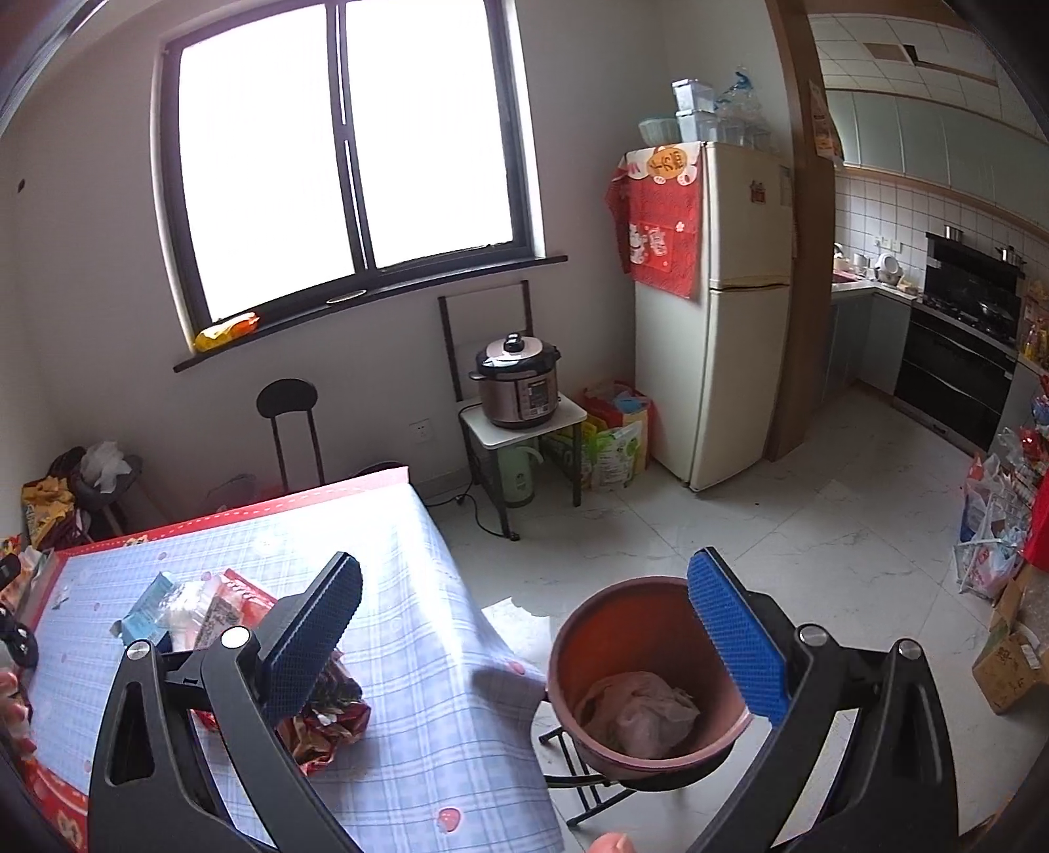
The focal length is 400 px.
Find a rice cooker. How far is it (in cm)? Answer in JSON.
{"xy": [515, 374], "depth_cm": 124.2}
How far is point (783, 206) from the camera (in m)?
1.067
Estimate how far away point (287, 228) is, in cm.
115.7
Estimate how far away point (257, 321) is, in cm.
119.9
